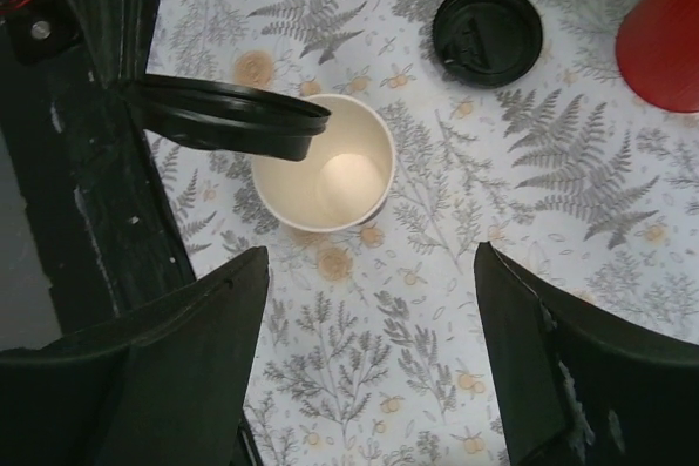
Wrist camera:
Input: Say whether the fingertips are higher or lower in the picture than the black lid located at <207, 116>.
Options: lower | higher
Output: lower
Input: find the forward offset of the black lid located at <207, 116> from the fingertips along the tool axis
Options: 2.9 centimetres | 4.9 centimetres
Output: 4.9 centimetres
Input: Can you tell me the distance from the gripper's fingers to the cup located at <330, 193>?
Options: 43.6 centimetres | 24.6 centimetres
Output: 24.6 centimetres
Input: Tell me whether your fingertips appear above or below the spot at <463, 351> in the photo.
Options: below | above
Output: above
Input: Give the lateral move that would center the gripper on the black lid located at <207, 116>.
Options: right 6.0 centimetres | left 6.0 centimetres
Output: left 6.0 centimetres
